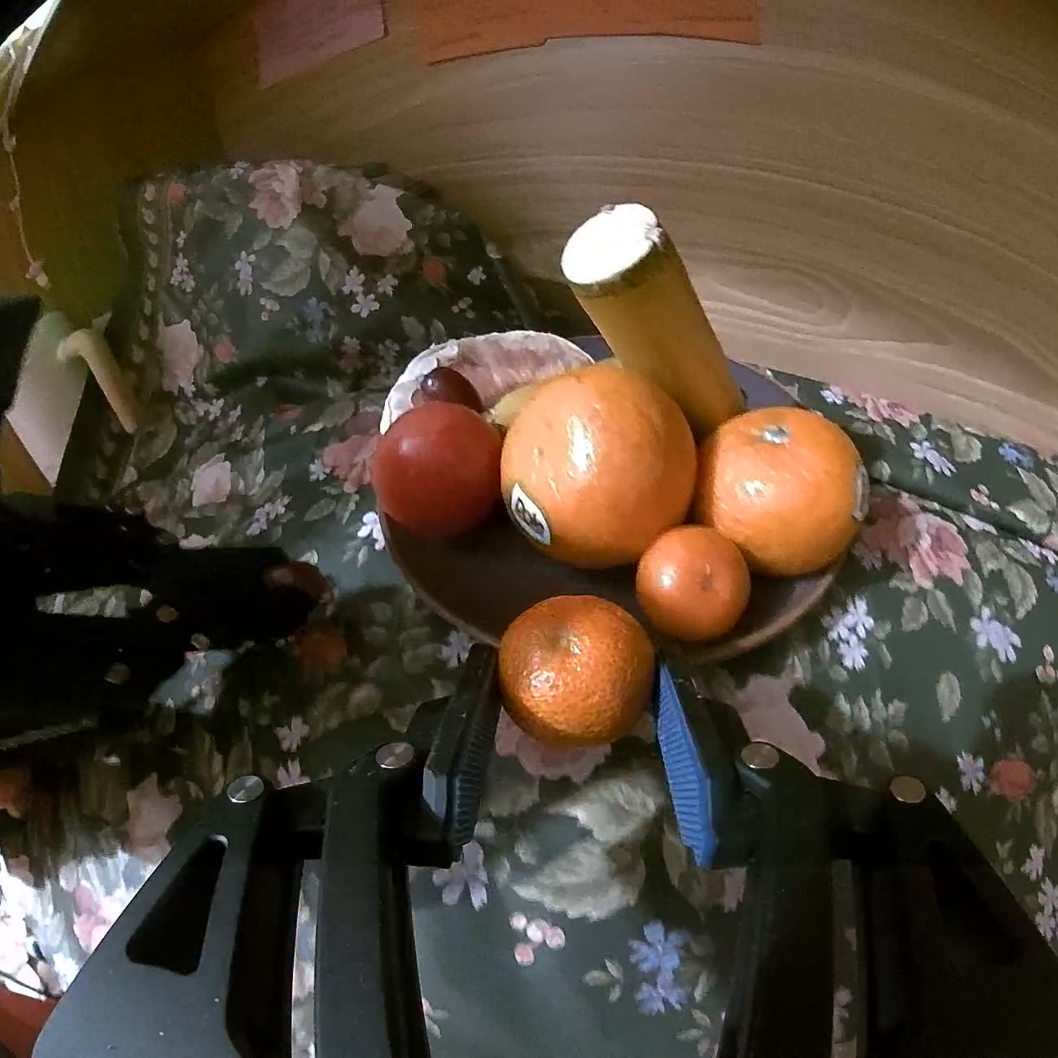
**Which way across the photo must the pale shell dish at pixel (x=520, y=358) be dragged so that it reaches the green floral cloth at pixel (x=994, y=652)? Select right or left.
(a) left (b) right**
(b)

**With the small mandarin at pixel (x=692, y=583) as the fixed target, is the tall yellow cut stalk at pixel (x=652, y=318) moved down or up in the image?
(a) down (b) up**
(a)

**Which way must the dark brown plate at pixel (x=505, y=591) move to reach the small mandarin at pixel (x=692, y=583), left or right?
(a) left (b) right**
(b)

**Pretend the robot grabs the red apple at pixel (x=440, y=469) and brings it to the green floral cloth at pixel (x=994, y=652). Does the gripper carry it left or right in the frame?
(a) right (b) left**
(a)

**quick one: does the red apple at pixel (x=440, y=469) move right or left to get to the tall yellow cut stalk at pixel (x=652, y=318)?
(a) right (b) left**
(a)

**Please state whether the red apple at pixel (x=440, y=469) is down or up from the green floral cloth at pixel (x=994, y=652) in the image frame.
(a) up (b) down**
(a)

